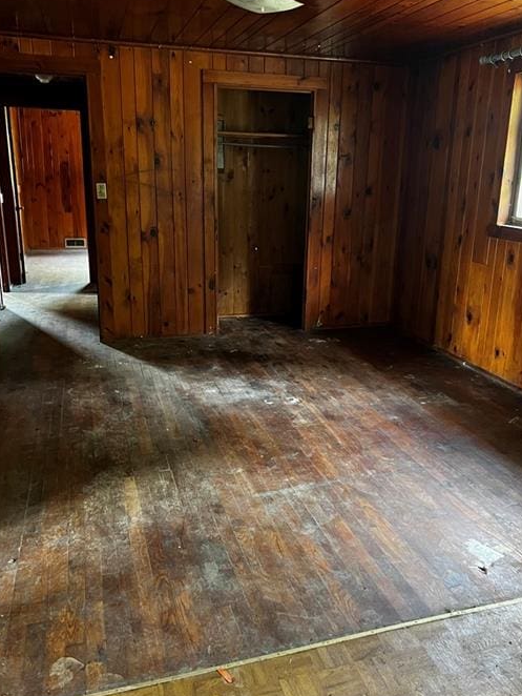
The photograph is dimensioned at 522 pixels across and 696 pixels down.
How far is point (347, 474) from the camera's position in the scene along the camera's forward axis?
2861mm

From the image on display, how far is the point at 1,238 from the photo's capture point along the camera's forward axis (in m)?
6.75

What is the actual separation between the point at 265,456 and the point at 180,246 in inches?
98.5

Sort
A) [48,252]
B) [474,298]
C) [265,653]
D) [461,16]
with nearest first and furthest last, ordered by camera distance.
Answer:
[265,653], [461,16], [474,298], [48,252]

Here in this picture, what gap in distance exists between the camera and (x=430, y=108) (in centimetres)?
480

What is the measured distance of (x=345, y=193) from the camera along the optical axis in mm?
5196

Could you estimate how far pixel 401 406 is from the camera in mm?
3702

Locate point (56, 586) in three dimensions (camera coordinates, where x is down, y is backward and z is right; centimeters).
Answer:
(83, -208, -72)

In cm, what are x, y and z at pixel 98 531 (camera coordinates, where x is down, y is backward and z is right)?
(74, -239, -66)

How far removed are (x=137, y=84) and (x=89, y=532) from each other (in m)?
3.53

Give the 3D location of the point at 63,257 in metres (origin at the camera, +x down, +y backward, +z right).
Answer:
(-1.48, -9.52, -3.21)

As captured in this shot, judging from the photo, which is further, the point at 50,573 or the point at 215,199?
the point at 215,199

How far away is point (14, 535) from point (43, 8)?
3.02 meters

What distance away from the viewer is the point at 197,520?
8.09 feet

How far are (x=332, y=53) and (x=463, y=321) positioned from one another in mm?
2409

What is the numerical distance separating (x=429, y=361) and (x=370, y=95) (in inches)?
93.7

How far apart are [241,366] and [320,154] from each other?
6.71 ft

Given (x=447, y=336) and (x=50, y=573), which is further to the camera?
(x=447, y=336)

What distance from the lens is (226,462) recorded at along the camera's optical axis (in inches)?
117

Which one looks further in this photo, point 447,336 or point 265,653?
point 447,336

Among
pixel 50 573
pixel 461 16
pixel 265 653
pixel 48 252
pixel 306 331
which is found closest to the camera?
pixel 265 653

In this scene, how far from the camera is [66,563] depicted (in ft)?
7.21

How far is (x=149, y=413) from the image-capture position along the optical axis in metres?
3.53
